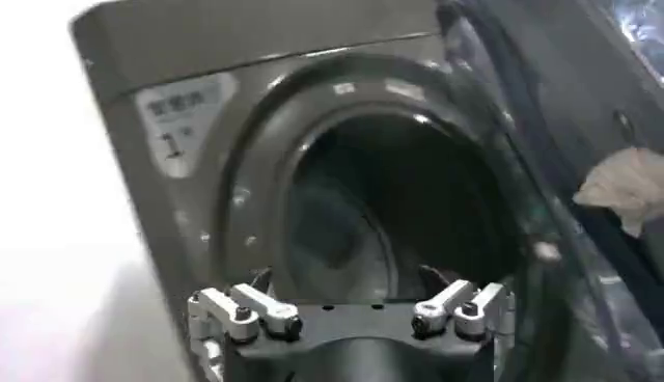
Q1. Give an estimate of the distance between the spot at pixel 177,250 and the spot at pixel 99,50. Report lengths in centimetres. No need to be exact. Don't use digits.
A1. twenty-eight centimetres

Q2. Roughly how far is the spot at pixel 140,208 from the spot at pixel 296,47 in the actual scene (centimetres)? No need to be exact. Don't use digits.
A2. thirty-two centimetres

Q3. Say the depth of the spot at pixel 296,47. Report lengths in centimetres. No need to be exact. Don't use digits.
A3. fifty-two centimetres

Q4. What's the distance from my viewpoint to the spot at pixel 270,229 (centimetres)? No need to be exact. Don't use digits.
A4. forty-four centimetres

Q5. ok so the spot at pixel 140,208 and the spot at pixel 402,110, which one is further away from the camera in this shot
A5. the spot at pixel 402,110

Q6. Depth estimate for the spot at pixel 276,101, please. Report lengths in centimetres. No need to be exact. Don't use digits.
A6. forty-eight centimetres

